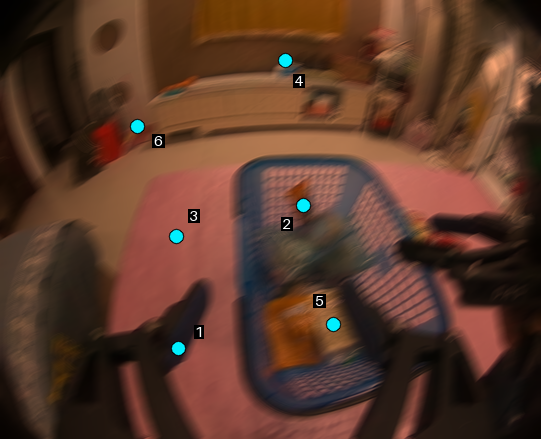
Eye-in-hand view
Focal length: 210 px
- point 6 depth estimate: 57 inches
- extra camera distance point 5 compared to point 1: 6 inches
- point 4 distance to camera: 52 inches
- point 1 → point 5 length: 8 inches
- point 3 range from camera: 13 inches
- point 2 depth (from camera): 11 inches
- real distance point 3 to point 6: 72 inches
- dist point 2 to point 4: 67 inches
